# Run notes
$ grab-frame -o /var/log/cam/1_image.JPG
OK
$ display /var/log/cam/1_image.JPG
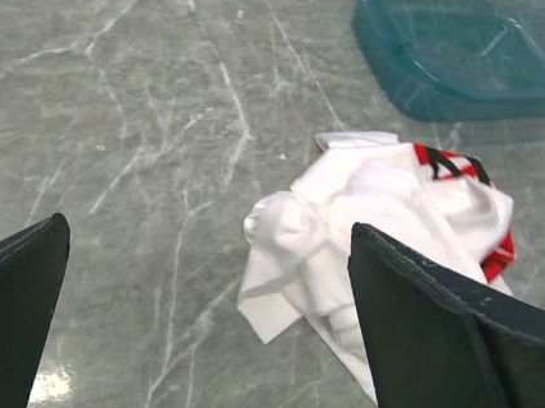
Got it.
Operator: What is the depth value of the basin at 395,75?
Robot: 55.9 cm.
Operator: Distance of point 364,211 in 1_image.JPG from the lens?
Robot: 41.1 cm.
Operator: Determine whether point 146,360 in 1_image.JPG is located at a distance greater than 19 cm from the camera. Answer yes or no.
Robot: Yes.
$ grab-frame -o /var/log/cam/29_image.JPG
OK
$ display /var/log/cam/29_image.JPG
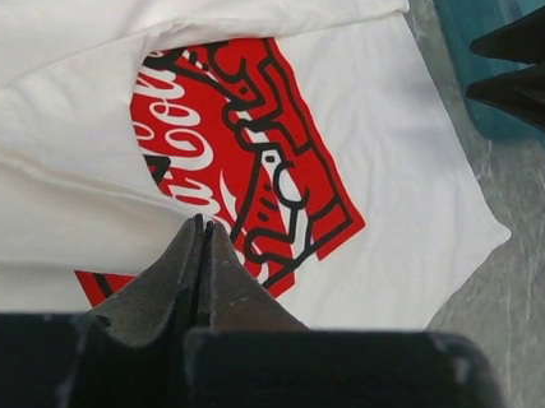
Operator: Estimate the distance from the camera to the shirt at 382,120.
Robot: 53.2 cm.
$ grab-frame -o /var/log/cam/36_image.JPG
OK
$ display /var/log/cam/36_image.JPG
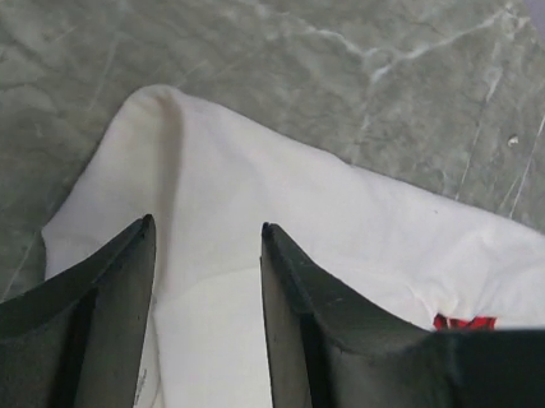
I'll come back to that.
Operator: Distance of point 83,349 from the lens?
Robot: 7.6 cm.
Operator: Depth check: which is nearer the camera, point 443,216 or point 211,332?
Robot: Point 211,332.
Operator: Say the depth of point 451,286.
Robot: 42.7 cm.
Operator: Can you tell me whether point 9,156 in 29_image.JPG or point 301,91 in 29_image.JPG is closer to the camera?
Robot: Point 9,156 in 29_image.JPG.
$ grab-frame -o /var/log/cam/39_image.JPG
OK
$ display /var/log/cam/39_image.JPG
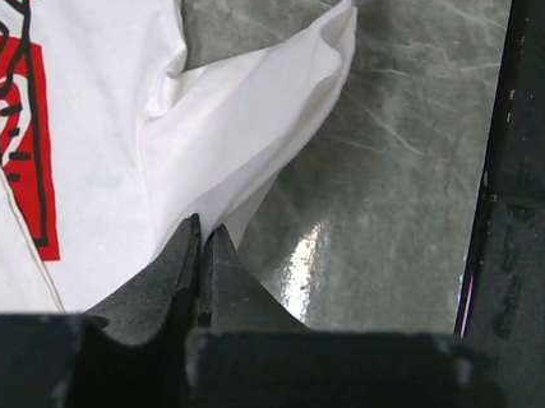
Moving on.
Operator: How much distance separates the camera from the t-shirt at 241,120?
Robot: 26.3 cm.
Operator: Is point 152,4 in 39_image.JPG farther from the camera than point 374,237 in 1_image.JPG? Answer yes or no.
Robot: Yes.
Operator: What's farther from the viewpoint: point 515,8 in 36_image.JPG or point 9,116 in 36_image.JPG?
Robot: Point 515,8 in 36_image.JPG.
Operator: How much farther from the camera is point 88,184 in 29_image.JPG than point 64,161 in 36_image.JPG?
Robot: 11.4 cm.
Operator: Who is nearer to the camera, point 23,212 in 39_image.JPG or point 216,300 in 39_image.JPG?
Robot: Point 216,300 in 39_image.JPG.
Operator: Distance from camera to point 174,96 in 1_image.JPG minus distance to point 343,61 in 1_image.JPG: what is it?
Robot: -11.0 cm.
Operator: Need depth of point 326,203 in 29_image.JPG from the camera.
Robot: 45.5 cm.
